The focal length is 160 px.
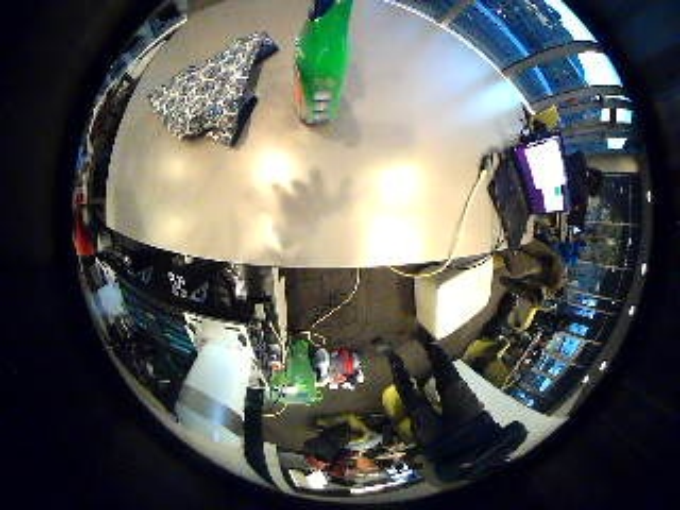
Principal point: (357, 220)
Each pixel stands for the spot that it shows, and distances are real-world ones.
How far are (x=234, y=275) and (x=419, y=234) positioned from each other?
61.9cm

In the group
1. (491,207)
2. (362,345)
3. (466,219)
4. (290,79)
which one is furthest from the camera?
(362,345)

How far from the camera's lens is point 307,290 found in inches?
35.37

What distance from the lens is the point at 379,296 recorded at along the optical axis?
1046mm

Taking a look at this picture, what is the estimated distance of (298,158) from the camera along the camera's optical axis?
255 millimetres

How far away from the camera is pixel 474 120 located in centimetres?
40.3

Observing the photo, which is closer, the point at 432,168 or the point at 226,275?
the point at 432,168

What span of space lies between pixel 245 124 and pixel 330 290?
974 mm

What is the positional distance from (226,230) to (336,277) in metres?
0.833

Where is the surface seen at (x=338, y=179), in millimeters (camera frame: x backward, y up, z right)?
(-278, 58, -42)

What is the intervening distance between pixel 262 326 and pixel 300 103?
0.793 meters

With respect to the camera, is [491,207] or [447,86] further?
[491,207]

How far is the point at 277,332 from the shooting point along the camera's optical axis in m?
0.536

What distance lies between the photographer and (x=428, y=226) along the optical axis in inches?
13.40

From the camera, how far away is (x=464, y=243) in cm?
38.1

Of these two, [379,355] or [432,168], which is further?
[379,355]

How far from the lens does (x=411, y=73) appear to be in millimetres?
326

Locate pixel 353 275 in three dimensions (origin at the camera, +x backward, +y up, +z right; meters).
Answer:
(-0.987, -0.406, -0.056)

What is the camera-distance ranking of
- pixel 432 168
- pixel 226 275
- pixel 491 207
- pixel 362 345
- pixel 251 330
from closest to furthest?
pixel 251 330
pixel 432 168
pixel 491 207
pixel 226 275
pixel 362 345

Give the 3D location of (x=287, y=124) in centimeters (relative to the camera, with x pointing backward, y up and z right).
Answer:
(-24.7, 15.6, -13.3)

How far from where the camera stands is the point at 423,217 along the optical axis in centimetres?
33.6

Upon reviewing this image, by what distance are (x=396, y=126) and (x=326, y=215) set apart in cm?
23.4

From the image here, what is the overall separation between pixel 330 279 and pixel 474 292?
41.43 inches
